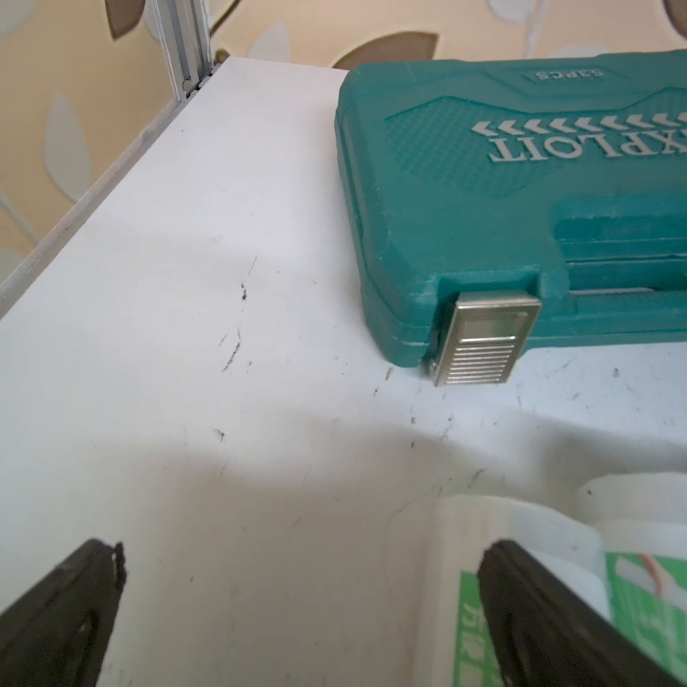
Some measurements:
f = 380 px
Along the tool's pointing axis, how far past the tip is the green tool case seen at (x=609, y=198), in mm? 111 millimetres
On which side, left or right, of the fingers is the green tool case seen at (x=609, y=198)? right
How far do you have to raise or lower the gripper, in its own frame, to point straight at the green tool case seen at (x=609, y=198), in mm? 65 millimetres up
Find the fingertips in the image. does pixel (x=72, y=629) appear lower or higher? lower
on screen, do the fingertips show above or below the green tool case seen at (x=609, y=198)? below
